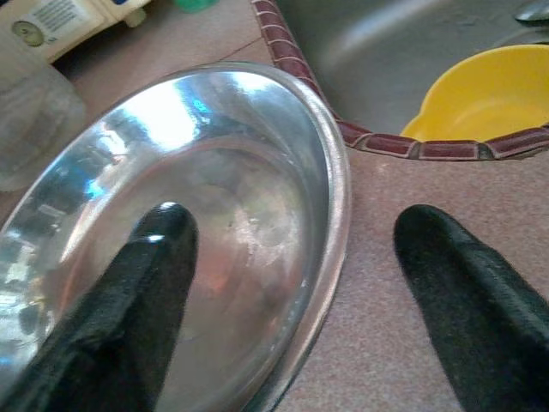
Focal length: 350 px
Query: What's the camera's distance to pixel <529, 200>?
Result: 3.8 inches
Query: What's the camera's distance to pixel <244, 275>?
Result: 5.1 inches
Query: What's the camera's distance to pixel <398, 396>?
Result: 3.5 inches
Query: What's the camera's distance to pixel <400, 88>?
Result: 13.5 inches
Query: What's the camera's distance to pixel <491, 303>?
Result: 2.4 inches
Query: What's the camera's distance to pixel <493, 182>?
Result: 4.1 inches
